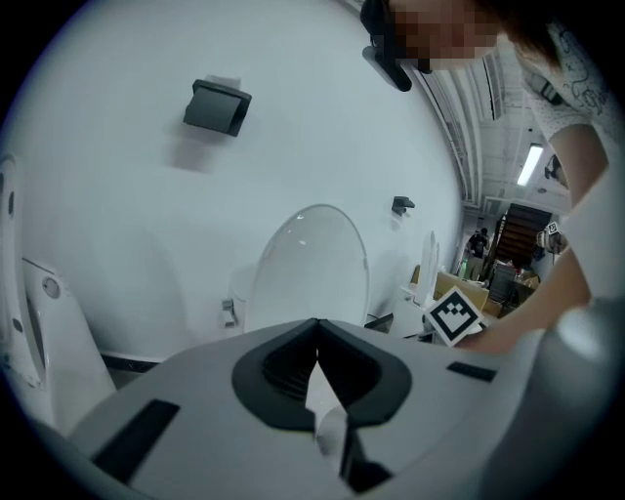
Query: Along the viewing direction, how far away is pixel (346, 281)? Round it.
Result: 39 centimetres
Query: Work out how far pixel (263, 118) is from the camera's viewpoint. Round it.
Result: 41 centimetres
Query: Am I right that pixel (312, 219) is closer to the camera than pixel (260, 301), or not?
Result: no
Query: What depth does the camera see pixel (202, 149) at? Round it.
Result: 35 centimetres
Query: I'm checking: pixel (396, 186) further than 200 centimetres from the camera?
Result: no
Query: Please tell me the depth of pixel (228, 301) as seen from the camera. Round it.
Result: 28 centimetres
